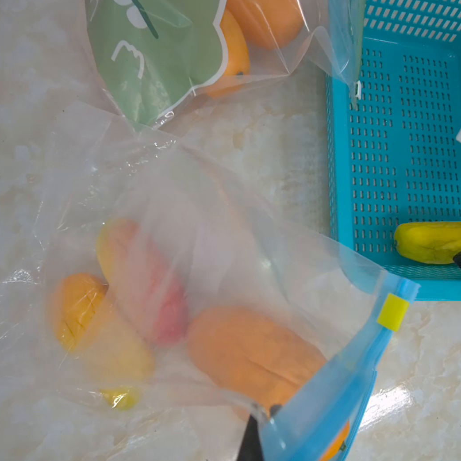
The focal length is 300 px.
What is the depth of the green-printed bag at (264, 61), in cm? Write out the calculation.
Real size ~ 21.2 cm
Opposite edges: (95, 61), (359, 61)
Size in pixels = 359 - 95 = 264 px
Distance from the camera = focal length * real size / size in pixels = 300 * 21.2 / 264 = 24.1 cm
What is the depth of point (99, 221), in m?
0.30
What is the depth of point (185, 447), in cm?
28.7
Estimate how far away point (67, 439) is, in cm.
27.0
